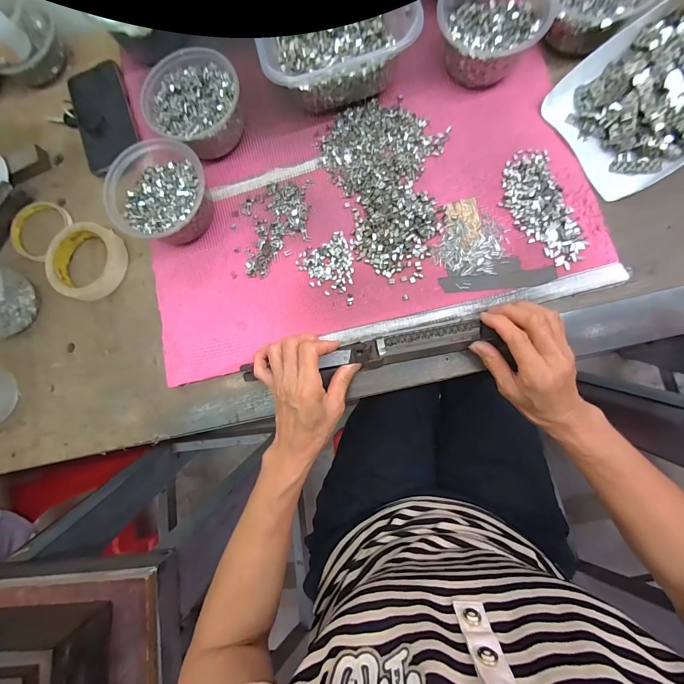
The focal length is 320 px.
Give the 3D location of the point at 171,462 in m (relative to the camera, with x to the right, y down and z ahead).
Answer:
(-0.493, 0.350, 0.924)

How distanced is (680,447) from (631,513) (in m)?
0.29

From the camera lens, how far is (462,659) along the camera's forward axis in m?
0.20

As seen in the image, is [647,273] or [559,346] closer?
[559,346]

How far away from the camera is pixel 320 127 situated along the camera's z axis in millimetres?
402

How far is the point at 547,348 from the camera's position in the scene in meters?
0.30

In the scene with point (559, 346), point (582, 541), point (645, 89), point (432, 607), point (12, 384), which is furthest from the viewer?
point (582, 541)

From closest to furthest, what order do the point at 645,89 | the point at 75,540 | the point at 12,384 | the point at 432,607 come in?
1. the point at 432,607
2. the point at 645,89
3. the point at 12,384
4. the point at 75,540

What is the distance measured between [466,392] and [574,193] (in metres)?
0.28

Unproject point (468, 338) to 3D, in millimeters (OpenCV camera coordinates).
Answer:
(138, -4, 346)

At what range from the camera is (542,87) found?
373 millimetres

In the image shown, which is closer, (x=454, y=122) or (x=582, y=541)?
(x=454, y=122)

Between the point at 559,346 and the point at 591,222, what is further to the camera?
the point at 591,222

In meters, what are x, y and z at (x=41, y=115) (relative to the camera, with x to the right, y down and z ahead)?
(-0.448, -0.339, 0.476)

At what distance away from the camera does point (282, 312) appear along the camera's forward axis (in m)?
0.38

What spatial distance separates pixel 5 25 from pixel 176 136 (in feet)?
0.98

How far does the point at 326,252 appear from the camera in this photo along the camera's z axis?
380 millimetres

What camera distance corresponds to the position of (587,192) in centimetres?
35.7

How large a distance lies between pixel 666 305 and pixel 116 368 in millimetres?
636

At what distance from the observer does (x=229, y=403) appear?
38.0 cm

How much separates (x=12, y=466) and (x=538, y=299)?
66.8cm

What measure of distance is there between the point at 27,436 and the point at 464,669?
20.66 inches

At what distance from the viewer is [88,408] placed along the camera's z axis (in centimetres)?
40.1
